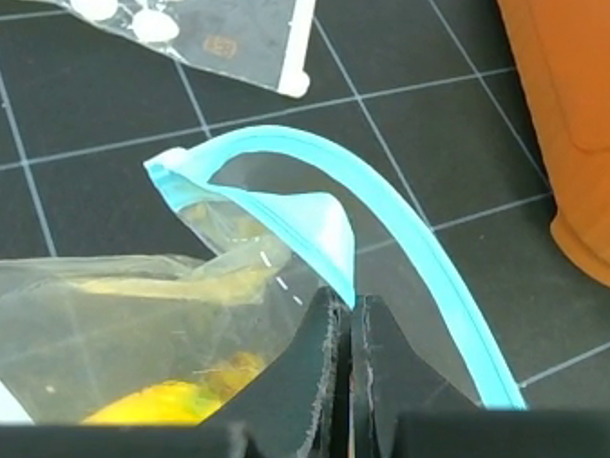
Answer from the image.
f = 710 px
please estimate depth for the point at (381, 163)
45.8 centimeters

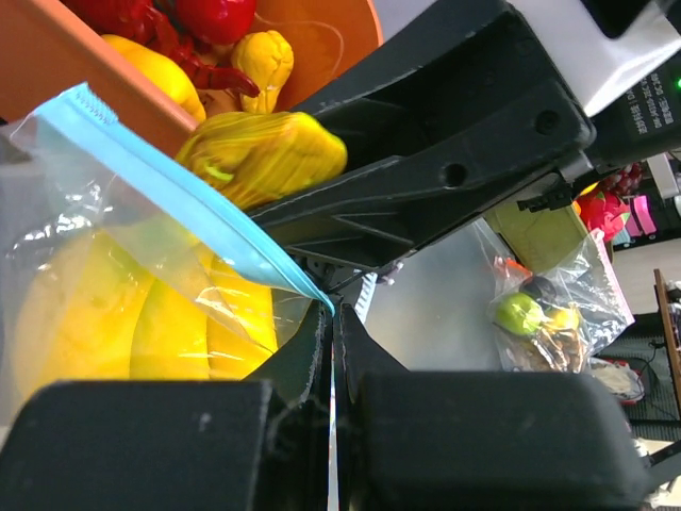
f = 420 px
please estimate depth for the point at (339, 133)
16.4 centimeters

